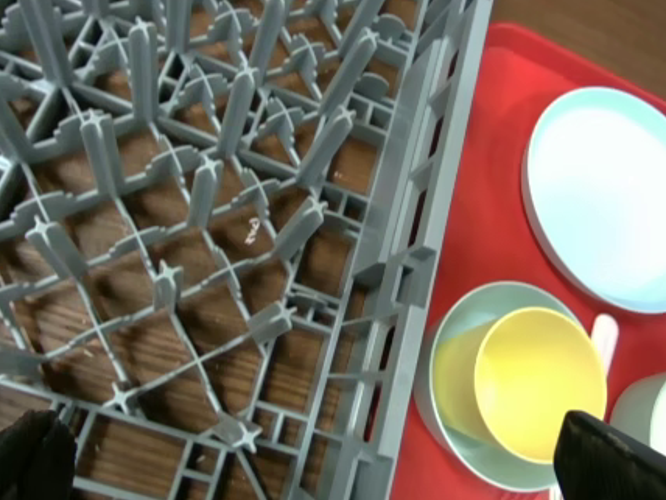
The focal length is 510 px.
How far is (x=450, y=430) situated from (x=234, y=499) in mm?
124

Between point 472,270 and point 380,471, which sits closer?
point 380,471

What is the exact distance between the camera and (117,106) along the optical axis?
0.298 meters

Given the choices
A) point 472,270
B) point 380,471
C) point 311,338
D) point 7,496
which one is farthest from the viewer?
point 472,270

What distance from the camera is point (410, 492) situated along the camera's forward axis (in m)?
0.307

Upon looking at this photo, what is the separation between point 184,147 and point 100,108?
6.6cm

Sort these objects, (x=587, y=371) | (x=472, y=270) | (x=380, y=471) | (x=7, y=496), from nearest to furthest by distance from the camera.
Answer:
(x=7, y=496), (x=380, y=471), (x=587, y=371), (x=472, y=270)

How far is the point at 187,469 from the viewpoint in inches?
10.28

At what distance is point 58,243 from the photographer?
0.691 ft

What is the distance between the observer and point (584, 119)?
16.48 inches

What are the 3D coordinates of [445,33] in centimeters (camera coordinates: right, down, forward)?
(7.1, -13.7, 32.5)

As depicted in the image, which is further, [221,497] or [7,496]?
[221,497]

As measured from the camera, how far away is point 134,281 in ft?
0.937

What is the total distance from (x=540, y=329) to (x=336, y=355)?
0.116 m

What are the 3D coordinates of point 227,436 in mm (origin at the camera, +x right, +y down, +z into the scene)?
(-53, 94, 250)

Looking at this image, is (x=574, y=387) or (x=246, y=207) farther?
(x=246, y=207)

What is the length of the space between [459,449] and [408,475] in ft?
0.174

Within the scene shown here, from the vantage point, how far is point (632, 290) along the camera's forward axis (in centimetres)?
39.4

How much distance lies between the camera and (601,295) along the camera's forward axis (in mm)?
370

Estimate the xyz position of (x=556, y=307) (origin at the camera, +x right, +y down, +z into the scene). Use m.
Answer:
(0.137, 0.036, 0.314)

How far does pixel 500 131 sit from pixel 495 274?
0.116 m

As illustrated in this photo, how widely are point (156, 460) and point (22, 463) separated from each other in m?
0.207

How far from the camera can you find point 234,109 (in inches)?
10.45
